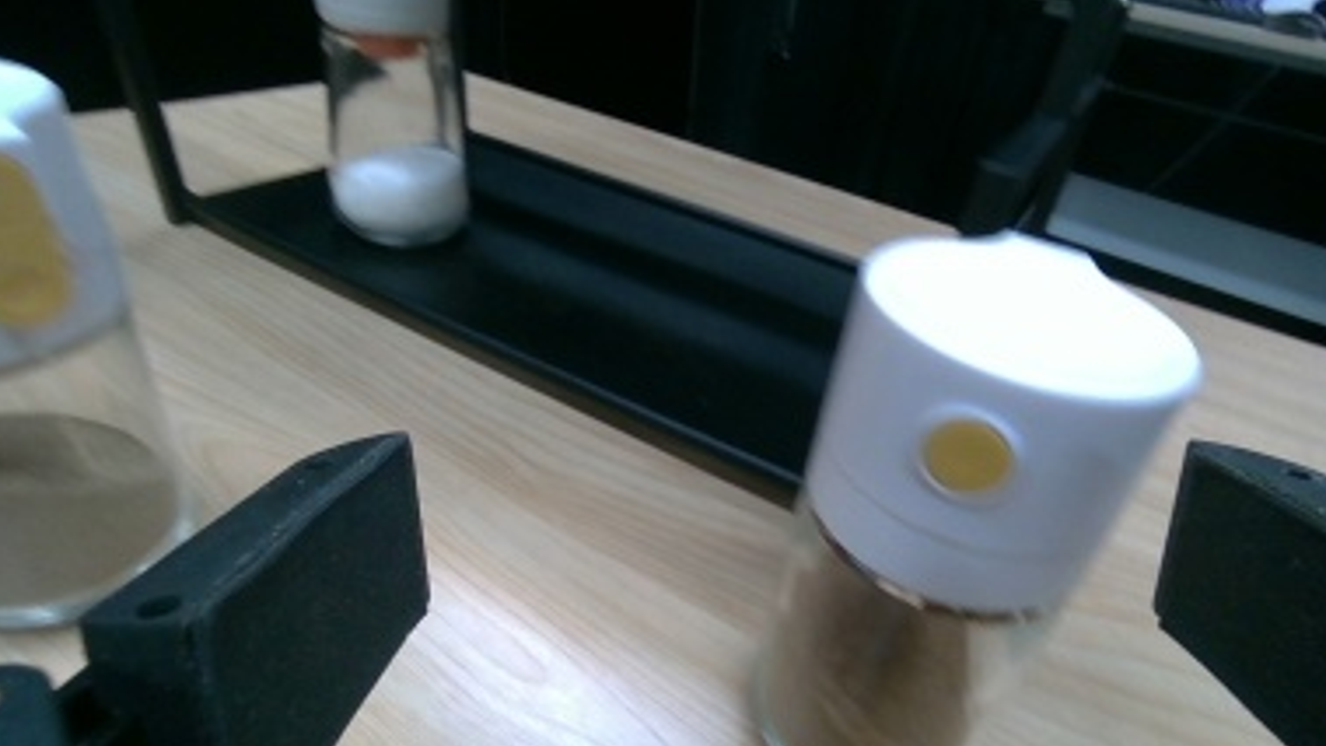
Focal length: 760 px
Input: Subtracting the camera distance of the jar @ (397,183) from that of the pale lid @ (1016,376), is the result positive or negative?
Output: negative
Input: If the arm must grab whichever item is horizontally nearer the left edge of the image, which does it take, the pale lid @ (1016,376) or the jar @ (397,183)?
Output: the jar
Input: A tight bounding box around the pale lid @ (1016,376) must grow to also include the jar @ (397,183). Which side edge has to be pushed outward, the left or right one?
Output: left
